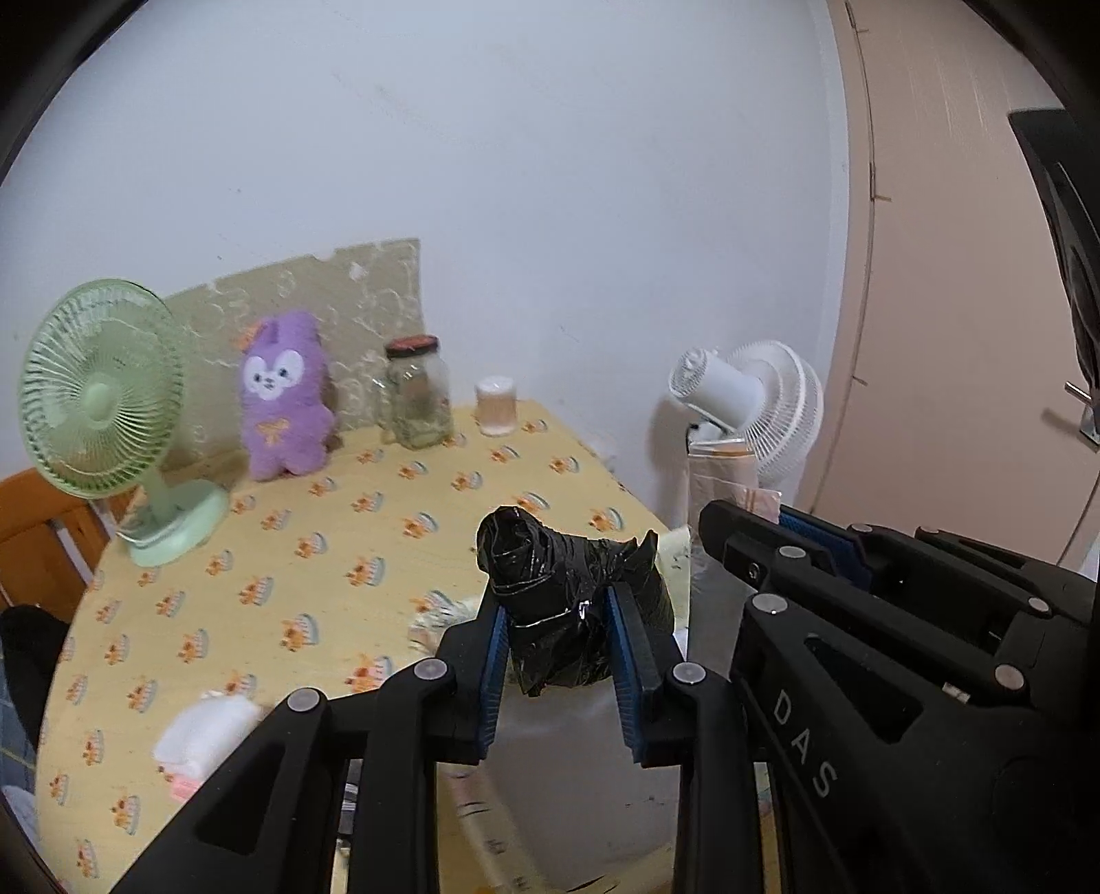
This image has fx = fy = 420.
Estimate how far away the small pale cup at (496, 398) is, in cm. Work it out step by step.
Real size ≈ 8.2 cm
Endpoints: (496, 377), (496, 435)
Size in the image = 435 - 377 = 58 px
Depth = focal length * real size / size in the image = 420 * 8.2 / 58 = 59.4 cm
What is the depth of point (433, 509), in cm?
43.8
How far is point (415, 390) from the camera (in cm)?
51.4
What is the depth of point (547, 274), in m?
0.623
